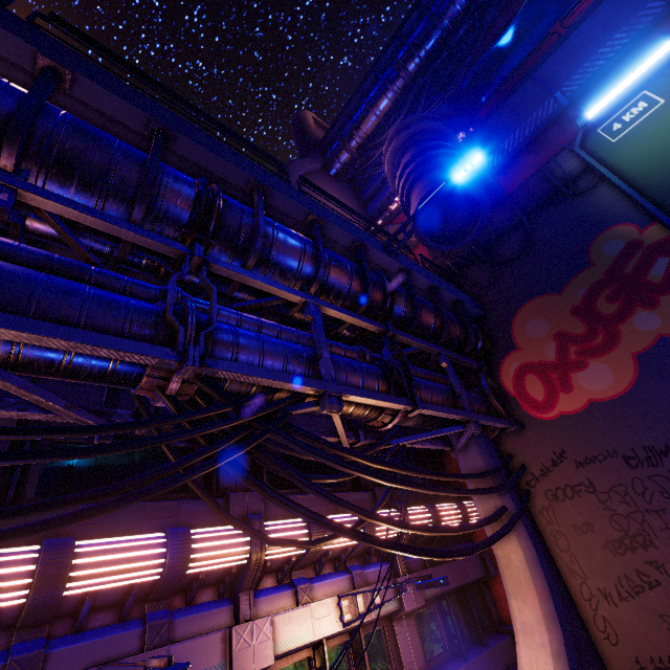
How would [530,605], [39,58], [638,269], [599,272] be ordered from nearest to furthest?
[39,58] → [530,605] → [638,269] → [599,272]

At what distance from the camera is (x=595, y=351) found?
10.2 m

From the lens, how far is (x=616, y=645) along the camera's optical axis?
27.3ft

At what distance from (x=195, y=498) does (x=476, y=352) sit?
386 inches

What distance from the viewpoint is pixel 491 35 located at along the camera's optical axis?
3086 cm

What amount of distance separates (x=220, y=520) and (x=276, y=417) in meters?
3.56

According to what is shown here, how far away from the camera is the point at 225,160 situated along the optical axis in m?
6.66

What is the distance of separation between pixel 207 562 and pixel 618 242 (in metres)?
14.0

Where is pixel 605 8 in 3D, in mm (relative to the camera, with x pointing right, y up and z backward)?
(11341, 13666, -14039)

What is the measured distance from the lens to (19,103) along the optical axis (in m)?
4.54

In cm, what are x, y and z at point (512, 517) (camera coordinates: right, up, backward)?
(482, -496, -910)

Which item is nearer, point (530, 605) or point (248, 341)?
point (248, 341)

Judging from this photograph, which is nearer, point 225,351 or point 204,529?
point 225,351

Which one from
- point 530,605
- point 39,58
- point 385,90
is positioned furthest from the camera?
point 385,90

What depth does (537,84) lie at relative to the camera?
614 inches

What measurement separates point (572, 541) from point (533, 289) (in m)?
7.91

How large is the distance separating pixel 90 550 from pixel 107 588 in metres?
0.75

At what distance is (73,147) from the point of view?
484 centimetres

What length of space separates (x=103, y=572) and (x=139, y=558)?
1.76 ft

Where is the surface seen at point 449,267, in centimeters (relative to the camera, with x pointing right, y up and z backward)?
(502, 296, -1466)

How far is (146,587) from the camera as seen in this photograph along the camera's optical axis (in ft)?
20.1

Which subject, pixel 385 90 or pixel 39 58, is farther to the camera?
pixel 385 90

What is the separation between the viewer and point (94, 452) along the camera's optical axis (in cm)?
361
